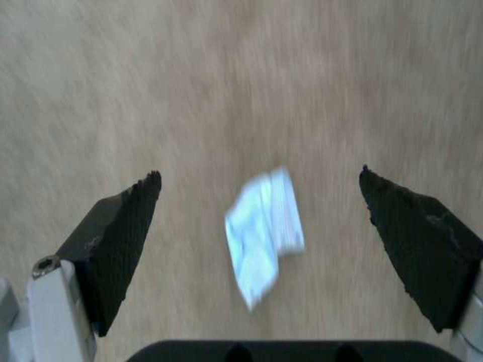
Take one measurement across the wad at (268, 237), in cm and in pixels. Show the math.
Physical span ≈ 9.0 cm
Endpoints: (228, 246), (302, 231)
Span in pixels = sqrt((302 - 228)^2 + (246 - 231)^2) = 76 px
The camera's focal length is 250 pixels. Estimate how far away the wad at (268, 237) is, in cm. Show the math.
Distance = focal length * physical span / span in pixels = 250 * 9.0 / 76 = 29.6 cm
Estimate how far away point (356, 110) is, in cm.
32.9
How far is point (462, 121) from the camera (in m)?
0.323
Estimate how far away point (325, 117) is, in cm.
32.7
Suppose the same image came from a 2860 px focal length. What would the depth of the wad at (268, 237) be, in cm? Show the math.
Distance = focal length * physical span / span in pixels = 2860 * 9.0 / 76 = 338.7 cm
